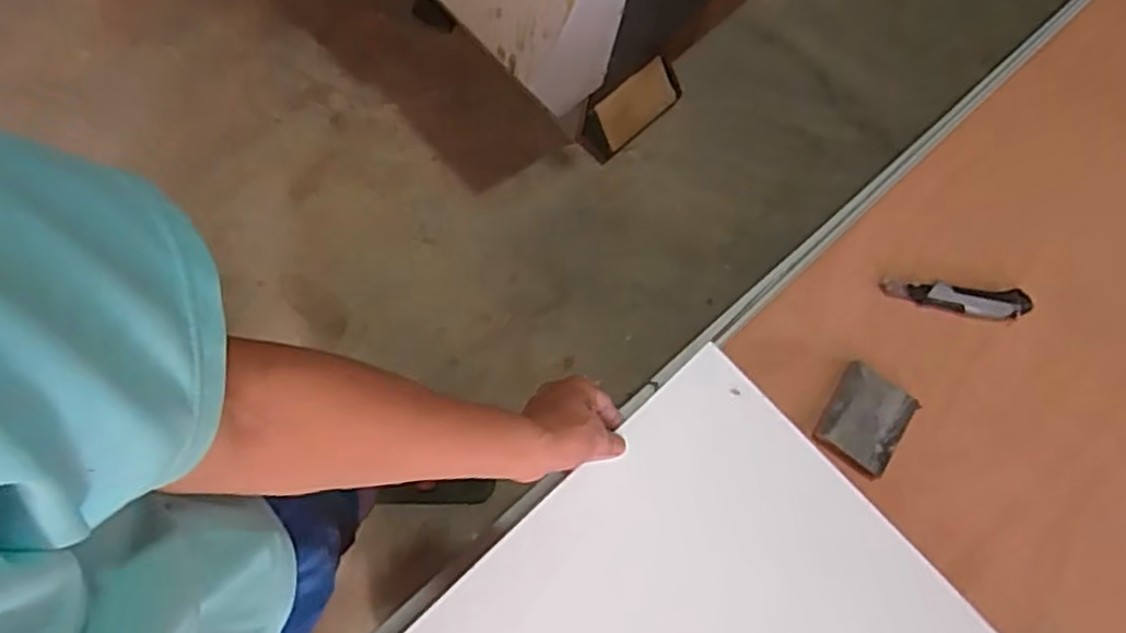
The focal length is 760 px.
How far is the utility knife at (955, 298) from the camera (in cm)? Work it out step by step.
Edge pixels: (881, 292), (1033, 308)
Physical size across the line of sight ≈ 18.2 cm
Size in the image = √((1033 - 881)² + (308 - 292)²) = 153 px
Distance from the camera = focal length × physical size / size in the image = 760 × 18.2 / 153 = 90.4 cm
